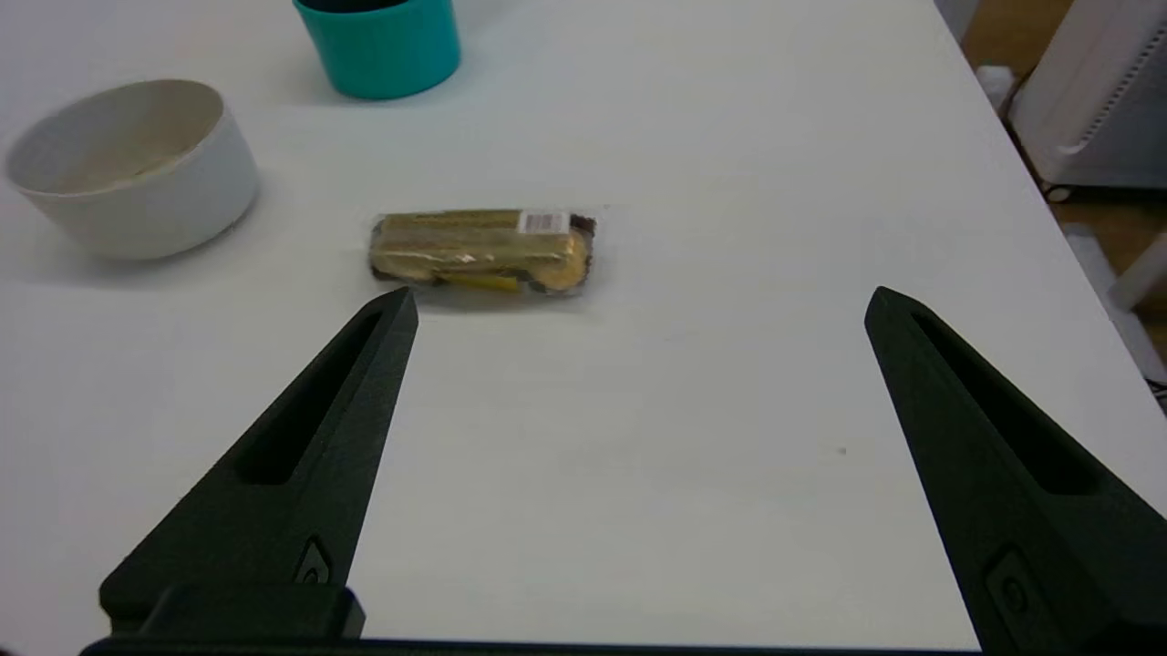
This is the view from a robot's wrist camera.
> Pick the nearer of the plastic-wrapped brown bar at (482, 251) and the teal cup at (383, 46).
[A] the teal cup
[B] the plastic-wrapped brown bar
B
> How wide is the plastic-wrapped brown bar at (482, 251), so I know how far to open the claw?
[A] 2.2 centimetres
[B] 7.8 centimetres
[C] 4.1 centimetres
C
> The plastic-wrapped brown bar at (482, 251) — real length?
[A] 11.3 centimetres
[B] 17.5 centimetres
A
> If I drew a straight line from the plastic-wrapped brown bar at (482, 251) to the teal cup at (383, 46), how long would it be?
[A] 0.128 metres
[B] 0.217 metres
B
